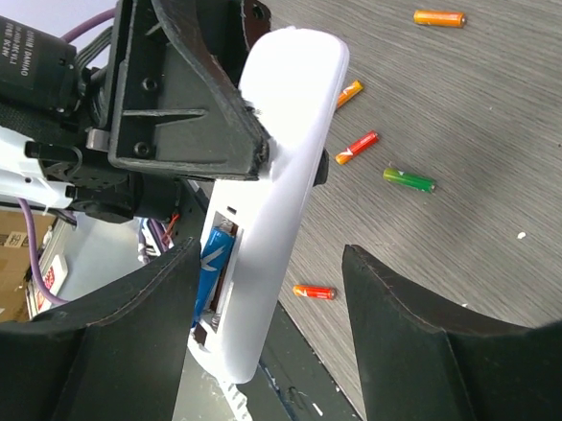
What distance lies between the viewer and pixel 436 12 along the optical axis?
302 mm

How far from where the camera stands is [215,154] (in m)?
0.136

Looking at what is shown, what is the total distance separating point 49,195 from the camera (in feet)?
1.234

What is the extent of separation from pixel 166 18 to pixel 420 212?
23.2cm

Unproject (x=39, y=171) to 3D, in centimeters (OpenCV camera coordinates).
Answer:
(-19.1, -3.1, 29.3)

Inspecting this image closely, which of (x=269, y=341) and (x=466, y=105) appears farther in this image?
(x=269, y=341)

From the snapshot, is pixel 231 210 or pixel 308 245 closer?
pixel 231 210

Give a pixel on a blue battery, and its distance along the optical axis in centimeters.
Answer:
(214, 262), 14.9 centimeters

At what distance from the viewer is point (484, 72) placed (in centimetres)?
28.1

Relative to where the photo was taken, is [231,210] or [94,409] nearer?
[94,409]

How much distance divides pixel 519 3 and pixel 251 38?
21.8cm

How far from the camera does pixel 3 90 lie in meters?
0.201

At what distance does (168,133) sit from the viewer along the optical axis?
16.2 centimetres

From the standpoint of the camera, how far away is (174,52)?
16.3 centimetres

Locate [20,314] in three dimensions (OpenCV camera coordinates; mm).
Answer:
(-1899, 755, 2706)

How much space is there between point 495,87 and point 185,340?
0.910 ft

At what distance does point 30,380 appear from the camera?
0.052 meters

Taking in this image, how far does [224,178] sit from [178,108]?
36 mm
